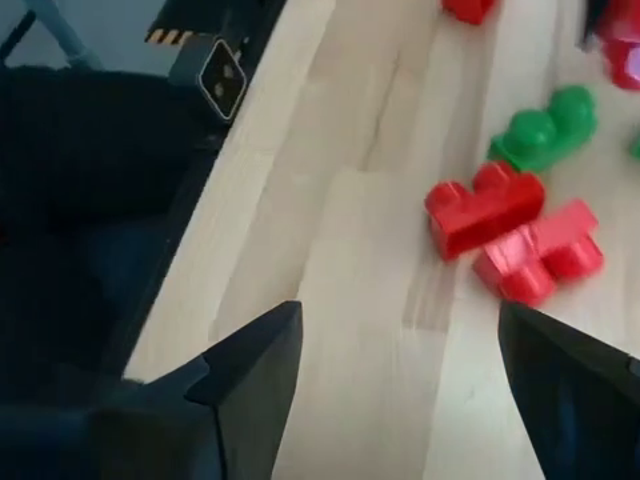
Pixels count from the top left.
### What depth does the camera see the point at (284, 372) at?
9.0 centimeters

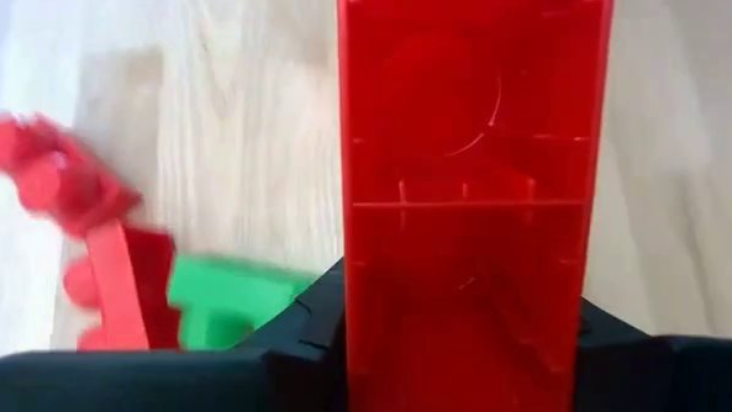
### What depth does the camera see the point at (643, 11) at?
21.1 centimeters

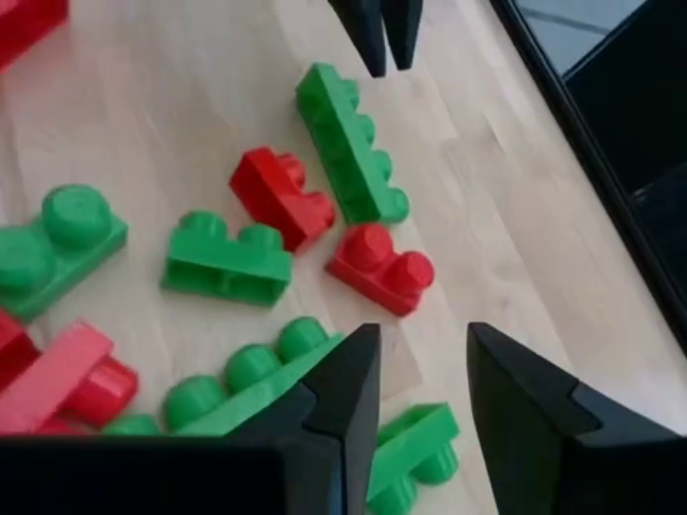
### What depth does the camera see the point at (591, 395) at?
6.7 centimeters

